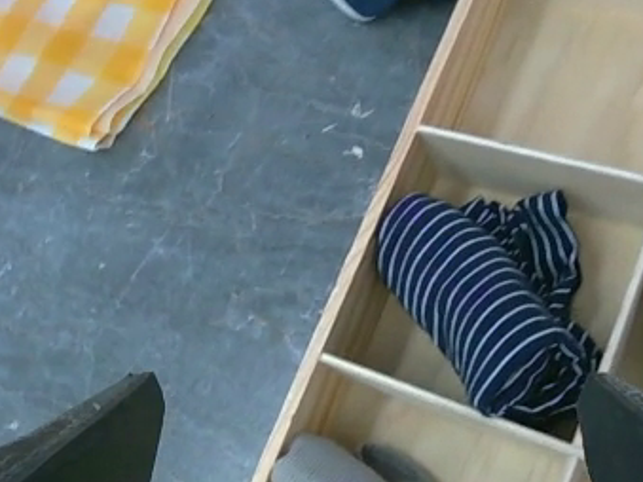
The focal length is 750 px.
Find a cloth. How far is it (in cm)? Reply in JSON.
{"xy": [486, 274], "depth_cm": 27.8}
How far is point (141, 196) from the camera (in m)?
0.42
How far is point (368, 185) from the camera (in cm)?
37.9
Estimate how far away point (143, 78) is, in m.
0.44
